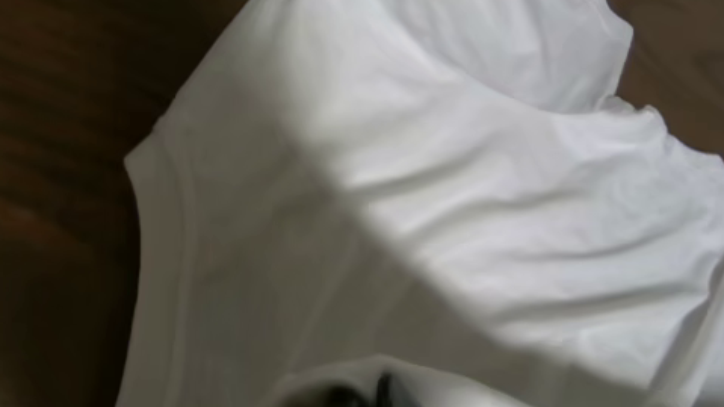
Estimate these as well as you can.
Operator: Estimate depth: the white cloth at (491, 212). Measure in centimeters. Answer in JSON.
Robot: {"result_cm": 26.8}
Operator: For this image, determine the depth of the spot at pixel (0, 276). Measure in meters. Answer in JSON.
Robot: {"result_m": 0.162}
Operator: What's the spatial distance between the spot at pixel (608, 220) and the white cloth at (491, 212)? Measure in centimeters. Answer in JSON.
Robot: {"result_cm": 10.2}
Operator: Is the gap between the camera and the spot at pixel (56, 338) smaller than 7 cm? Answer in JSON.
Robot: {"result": false}
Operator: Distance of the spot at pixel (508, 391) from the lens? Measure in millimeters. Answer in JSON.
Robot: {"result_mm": 255}
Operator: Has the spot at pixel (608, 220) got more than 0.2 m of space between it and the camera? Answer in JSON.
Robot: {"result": true}
